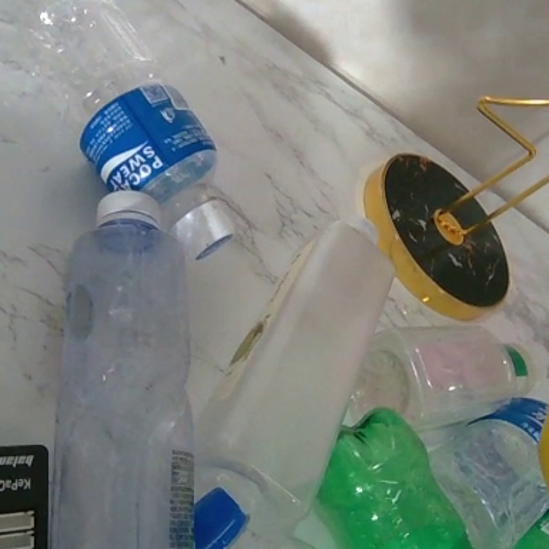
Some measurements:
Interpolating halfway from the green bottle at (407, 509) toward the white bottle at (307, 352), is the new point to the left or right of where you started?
left
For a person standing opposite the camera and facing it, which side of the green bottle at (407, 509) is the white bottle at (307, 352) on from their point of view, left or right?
right
